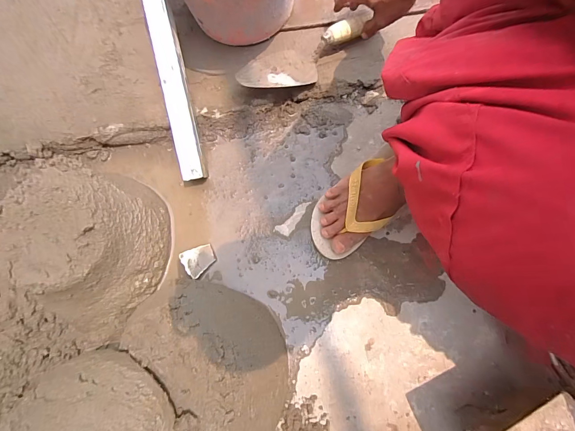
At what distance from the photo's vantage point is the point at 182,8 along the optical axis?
0.504 m

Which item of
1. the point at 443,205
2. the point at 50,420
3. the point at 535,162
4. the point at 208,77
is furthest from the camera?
the point at 208,77

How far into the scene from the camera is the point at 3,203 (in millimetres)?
428

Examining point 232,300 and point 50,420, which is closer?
point 50,420

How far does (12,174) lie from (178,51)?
0.369 meters

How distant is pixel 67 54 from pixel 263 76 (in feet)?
1.143

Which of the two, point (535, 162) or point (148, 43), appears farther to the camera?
point (148, 43)

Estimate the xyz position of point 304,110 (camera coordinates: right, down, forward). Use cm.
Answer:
(3.1, -19.1, 58.0)

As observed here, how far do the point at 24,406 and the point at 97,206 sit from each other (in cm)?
23.6

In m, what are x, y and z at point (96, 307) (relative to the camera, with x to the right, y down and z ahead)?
(-0.281, 0.135, 0.466)

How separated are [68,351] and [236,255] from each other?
0.276 m

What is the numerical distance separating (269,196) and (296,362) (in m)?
0.267

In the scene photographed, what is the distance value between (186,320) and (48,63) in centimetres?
51.6

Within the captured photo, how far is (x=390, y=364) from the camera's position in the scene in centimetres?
47.1

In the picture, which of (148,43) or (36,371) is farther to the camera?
(148,43)

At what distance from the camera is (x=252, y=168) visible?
56.2 centimetres

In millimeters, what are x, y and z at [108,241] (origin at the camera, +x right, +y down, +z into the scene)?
(-247, 36, 439)

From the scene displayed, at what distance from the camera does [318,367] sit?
472 mm

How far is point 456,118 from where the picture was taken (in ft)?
0.564

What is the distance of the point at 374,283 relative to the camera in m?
0.504

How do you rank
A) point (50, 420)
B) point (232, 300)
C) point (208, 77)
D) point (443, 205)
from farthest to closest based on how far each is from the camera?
1. point (208, 77)
2. point (232, 300)
3. point (50, 420)
4. point (443, 205)

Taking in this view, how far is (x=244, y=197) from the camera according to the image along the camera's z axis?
546 millimetres

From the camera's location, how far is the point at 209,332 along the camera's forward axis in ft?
1.199
